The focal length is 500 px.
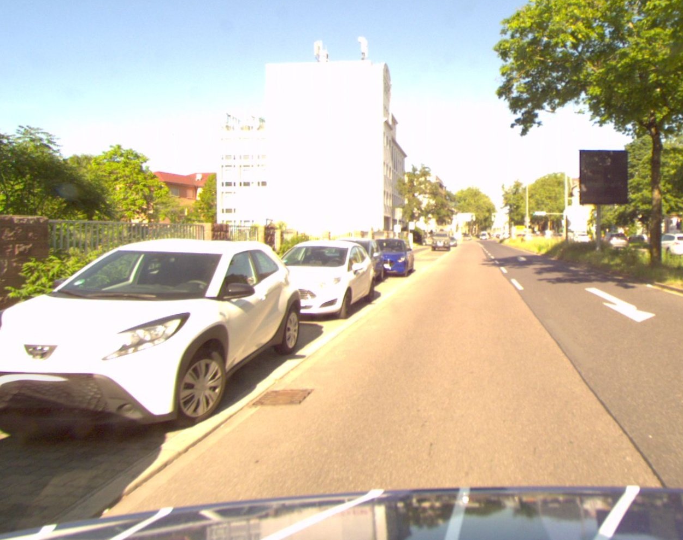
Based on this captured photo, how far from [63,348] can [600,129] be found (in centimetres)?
1516

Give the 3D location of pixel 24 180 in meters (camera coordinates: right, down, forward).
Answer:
(-10.91, -3.33, 21.25)

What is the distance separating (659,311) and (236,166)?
223 ft

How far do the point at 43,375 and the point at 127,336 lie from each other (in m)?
0.56

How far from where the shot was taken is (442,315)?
10277 mm

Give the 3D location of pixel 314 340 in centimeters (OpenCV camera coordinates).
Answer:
(-34, 115, 869)

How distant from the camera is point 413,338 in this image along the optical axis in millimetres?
8221

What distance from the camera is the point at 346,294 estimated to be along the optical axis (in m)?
9.73

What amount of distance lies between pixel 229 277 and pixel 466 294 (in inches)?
355

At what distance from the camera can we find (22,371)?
4.21m

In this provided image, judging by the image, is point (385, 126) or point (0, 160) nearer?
point (0, 160)

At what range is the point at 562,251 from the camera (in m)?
25.4

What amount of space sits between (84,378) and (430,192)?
63910 mm

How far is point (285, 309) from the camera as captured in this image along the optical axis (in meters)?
6.93

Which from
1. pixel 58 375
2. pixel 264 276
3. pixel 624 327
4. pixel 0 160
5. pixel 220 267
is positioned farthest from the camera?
pixel 0 160

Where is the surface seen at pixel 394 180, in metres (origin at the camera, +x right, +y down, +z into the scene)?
(7.55, -12.10, 66.65)

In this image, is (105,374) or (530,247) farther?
(530,247)

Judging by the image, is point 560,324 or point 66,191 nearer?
point 560,324

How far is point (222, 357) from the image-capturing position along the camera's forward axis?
5155 millimetres

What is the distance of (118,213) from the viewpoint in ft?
80.5

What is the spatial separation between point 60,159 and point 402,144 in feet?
202

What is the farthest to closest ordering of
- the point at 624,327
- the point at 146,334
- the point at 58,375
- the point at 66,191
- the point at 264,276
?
1. the point at 66,191
2. the point at 624,327
3. the point at 264,276
4. the point at 146,334
5. the point at 58,375

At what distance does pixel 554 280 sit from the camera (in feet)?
50.7
